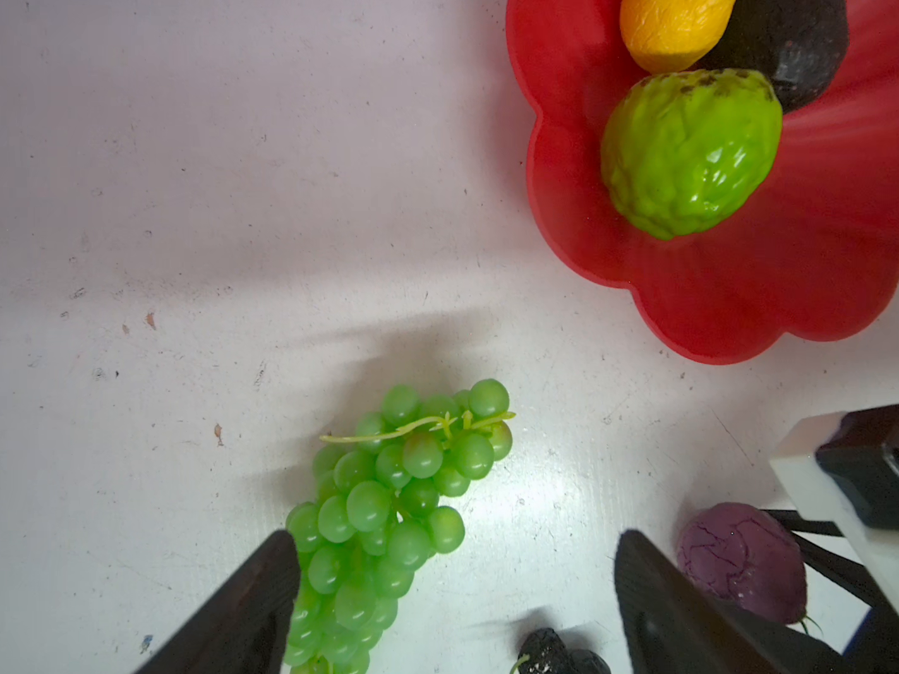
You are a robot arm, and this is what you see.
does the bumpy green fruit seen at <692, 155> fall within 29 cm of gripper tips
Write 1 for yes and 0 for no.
1
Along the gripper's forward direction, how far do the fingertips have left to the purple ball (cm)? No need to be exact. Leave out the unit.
8
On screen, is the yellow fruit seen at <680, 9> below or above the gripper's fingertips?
above
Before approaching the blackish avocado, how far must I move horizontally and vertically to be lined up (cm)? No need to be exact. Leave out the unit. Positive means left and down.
-17, -11
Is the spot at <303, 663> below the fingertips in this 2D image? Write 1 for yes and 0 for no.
1
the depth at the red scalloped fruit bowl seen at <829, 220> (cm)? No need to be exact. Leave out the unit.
25
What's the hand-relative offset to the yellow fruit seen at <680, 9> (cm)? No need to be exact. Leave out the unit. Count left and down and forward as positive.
-11, -12, 19
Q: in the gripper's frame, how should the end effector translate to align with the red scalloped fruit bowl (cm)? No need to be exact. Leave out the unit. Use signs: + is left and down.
-22, -2
